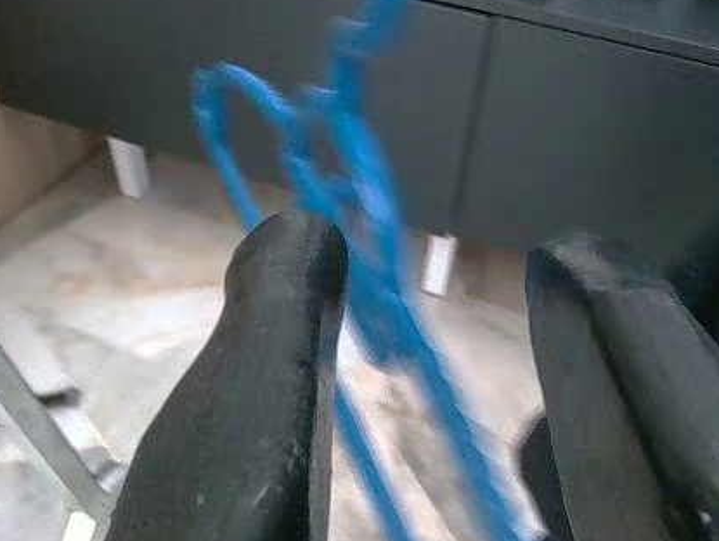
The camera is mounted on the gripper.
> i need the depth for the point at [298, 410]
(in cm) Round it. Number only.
6
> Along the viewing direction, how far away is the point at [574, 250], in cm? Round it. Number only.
9
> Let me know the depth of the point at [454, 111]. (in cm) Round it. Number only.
84
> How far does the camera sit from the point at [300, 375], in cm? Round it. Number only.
7
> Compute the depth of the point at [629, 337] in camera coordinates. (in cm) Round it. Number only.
7
